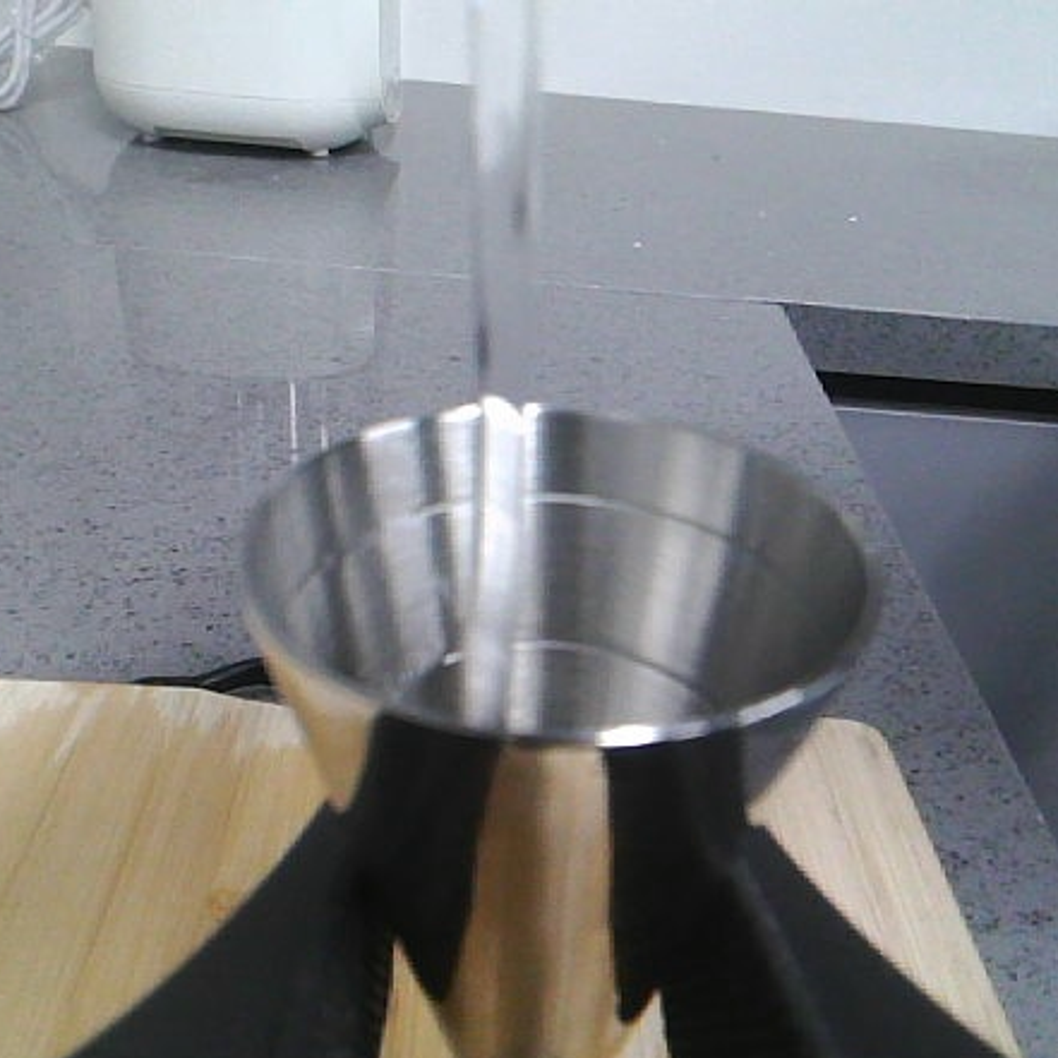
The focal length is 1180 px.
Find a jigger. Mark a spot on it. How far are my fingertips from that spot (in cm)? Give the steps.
Where the fingertips would meet: at (534, 863), depth ≈ 11.6 cm
Jigger: at (555, 634), depth ≈ 11.5 cm
Ahead = object depth - fingertip depth = 11.5 - 11.6 = -0.1 cm
Right of the fingertips ≈ 0.2 cm
Down from the fingertips ≈ -2.3 cm
Straight-line distance = √(ahead² + right² + down²) = √((-0.1)² + 0.2² + (-2.3)²) = 2.3 cm
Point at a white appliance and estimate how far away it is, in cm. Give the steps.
Location: (289, 73)
Edge pixels: (97, 76), (397, 76)
Apparent size = 397 - 97 = 300 px
Real size ≈ 20.8 cm
Depth = focal length × real size / apparent size = 1180 × 20.8 / 300 = 81.8 cm
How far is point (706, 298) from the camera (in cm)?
67.1
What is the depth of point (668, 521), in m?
0.108
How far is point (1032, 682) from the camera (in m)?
0.804
